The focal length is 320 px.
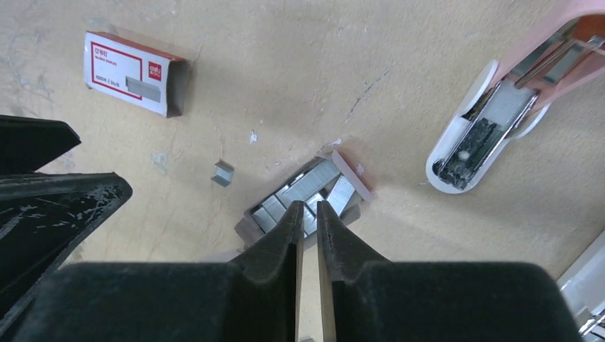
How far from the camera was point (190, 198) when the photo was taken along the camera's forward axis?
246 millimetres

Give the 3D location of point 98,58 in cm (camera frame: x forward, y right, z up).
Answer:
(21.5, -13.4, 7.4)

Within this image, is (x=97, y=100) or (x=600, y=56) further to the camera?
(x=97, y=100)

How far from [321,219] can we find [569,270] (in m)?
0.142

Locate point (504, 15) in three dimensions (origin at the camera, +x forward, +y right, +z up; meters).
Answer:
(0.140, 0.090, 0.070)

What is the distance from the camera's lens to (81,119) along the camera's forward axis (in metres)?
0.262

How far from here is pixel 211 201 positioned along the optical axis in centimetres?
23.9

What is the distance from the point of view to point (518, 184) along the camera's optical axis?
0.159m

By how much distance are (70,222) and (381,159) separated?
14.6 centimetres

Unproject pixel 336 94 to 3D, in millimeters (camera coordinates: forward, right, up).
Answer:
(180, 19, 43)

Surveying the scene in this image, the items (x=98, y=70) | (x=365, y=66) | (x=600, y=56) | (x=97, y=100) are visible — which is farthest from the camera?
(x=97, y=100)

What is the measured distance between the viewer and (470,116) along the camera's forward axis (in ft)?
0.479

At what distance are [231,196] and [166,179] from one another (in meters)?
0.057

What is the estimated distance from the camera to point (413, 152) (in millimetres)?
174

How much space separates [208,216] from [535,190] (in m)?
0.209

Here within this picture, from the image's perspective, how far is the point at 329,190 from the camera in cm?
19.4

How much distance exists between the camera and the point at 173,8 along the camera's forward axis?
20.1 cm

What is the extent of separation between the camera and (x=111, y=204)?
0.130 m

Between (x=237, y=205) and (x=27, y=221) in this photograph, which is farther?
(x=237, y=205)

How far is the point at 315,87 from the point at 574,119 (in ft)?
0.417

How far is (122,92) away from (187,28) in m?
0.062

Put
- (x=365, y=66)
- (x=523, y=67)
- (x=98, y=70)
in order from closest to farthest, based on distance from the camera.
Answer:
(x=523, y=67)
(x=365, y=66)
(x=98, y=70)

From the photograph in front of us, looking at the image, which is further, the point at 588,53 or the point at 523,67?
the point at 523,67
